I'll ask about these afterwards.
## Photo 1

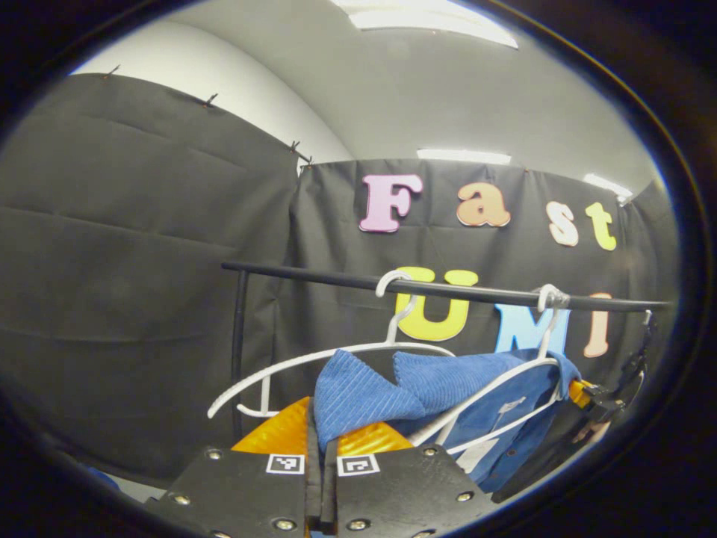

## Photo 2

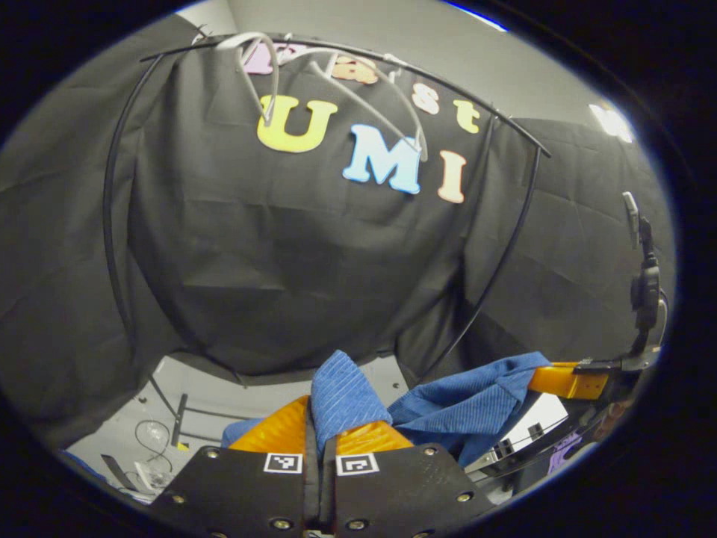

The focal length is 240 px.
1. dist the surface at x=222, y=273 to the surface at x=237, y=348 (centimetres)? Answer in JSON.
{"value_cm": 48.4}
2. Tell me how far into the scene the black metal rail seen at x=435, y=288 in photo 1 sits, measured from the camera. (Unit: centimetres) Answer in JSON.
{"value_cm": 26.5}
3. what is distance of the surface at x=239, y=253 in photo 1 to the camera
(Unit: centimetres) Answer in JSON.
{"value_cm": 88.8}
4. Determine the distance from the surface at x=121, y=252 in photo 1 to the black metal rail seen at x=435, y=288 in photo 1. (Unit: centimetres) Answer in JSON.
{"value_cm": 80.5}
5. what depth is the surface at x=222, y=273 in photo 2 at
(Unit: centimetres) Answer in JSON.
{"value_cm": 87.6}
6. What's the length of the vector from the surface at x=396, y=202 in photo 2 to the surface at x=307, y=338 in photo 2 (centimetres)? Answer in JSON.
{"value_cm": 84.0}
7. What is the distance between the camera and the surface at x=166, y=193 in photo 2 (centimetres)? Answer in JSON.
{"value_cm": 67.2}
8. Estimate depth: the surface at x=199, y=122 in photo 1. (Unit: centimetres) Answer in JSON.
{"value_cm": 68.3}
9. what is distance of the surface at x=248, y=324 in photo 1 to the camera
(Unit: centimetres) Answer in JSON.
{"value_cm": 88.3}
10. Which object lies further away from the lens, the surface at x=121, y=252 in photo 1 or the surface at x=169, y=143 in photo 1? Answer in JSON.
{"value": "surface at x=169, y=143 in photo 1"}
